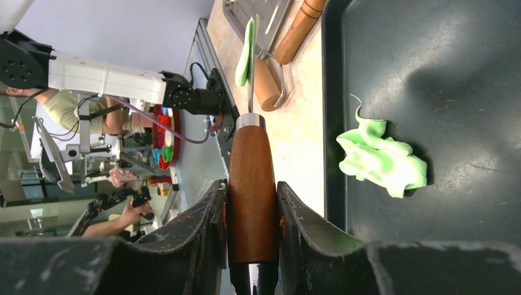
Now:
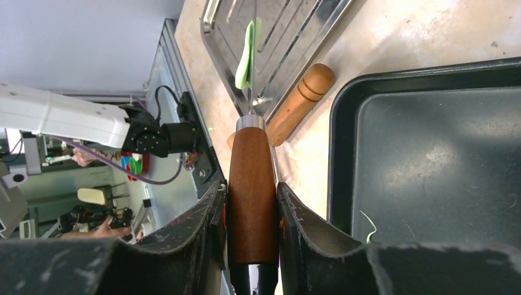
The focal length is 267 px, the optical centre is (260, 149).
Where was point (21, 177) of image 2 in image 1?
[75, 153]
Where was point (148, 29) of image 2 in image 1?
[186, 27]
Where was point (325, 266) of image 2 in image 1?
on the gripper
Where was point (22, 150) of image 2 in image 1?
[77, 131]
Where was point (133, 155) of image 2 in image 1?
[166, 139]
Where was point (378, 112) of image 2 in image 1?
[356, 10]
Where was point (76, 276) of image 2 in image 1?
on the gripper
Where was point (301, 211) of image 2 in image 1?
on the gripper
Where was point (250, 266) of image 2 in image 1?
moved
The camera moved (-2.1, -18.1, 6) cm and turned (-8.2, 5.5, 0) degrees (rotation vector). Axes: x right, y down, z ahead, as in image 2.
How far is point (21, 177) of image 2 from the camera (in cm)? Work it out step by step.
Match in image 1: (75, 153)
Lens distortion: small
Corrected for the turn = (75, 153) rotated by (8.2, -5.5, 0) degrees = (32, 113)
Shift in y = 113 − 177 = -64 px
Pixels from centre = 113 − 149 = -36 px
Depth = (focal length × move down − pixels from centre × move ahead) / shift = (267 × (-18.1) − (-36) × 6) / (-64) = (-4832.7 − (-216)) / (-64) = -4616.7 / (-64) = 72.1 cm
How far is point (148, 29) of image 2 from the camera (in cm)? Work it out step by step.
Match in image 1: (186, 27)
Lens distortion: small
Corrected for the turn = (186, 27) rotated by (8.2, -5.5, 0) degrees = (150, -28)
Shift in y = -28 − 29 = -57 px
Pixels from centre = -28 − 149 = -177 px
Depth = (focal length × move down − pixels from centre × move ahead) / shift = (267 × (-18.1) − (-177) × 6) / (-57) = (-4832.7 − (-1062)) / (-57) = -3770.7 / (-57) = 66.2 cm
